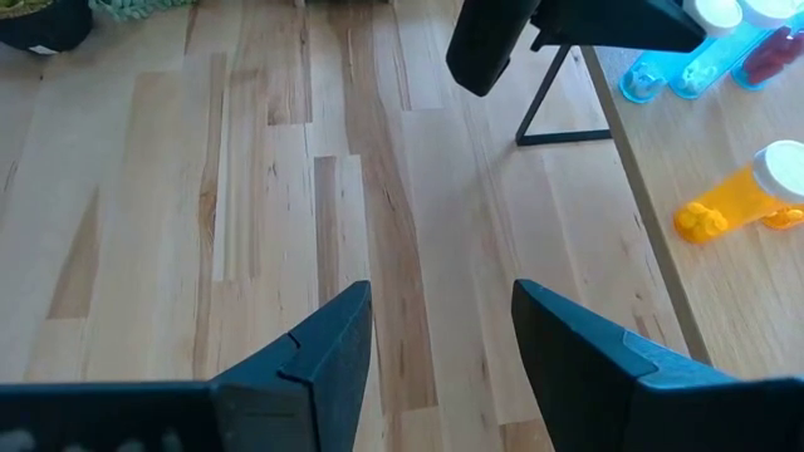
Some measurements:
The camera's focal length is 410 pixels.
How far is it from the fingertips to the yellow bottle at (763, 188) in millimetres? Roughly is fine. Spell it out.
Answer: one hundred fifty-four millimetres
